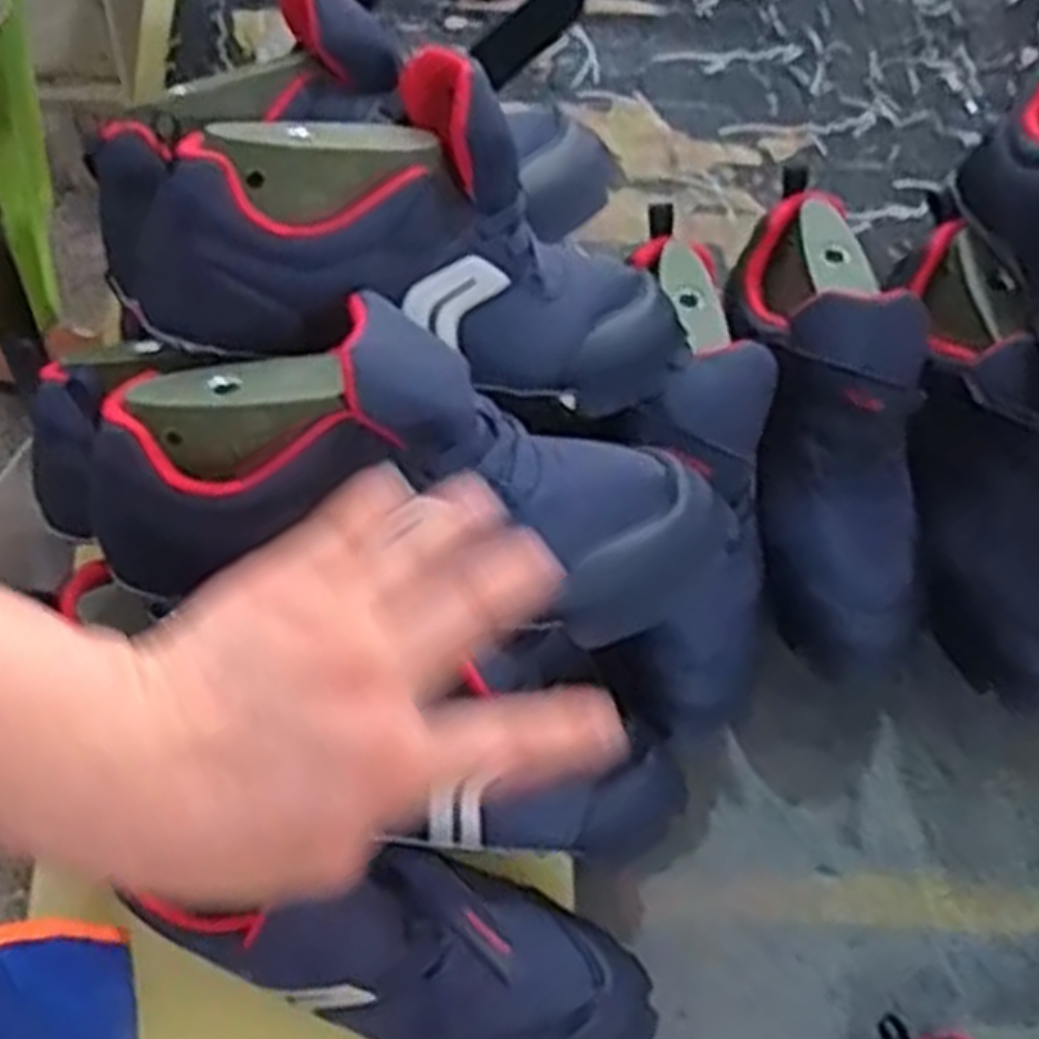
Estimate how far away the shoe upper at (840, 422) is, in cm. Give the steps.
Endpoints: (827, 193), (827, 676)
Real size: about 25.2 cm
Size in pixels = 676 - 193 = 483 px
Focal length: about 1200 px
Distance from the camera = focal length * real size / size in pixels = 1200 * 25.2 / 483 = 62.6 cm
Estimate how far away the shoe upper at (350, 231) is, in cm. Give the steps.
Endpoints: (98, 216), (675, 316)
Real size: about 25.4 cm
Size in pixels = sqrt((675 - 98)^2 + (316 - 216)^2) = 586 px
Distance from the camera = focal length * real size / size in pixels = 1200 * 25.4 / 586 = 52.0 cm
